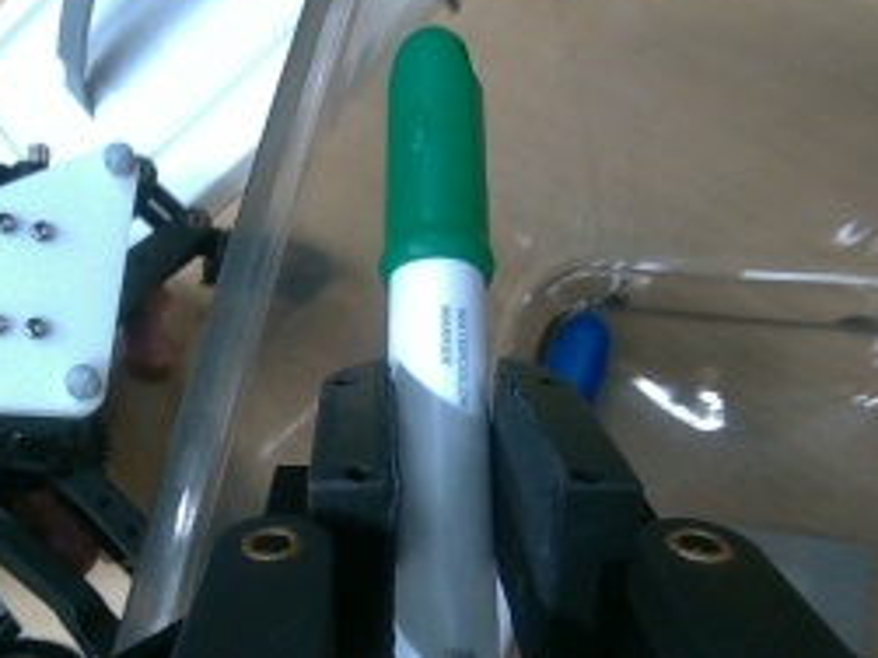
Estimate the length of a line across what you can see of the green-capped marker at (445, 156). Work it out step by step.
Real span ~ 1.7 cm
Edge pixels: (386, 154), (484, 158)
Span in pixels = sqrt((484 - 386)**2 + (158 - 154)**2) = 98 px
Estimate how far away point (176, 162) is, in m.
0.296
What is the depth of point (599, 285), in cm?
23.4
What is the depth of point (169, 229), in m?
0.237
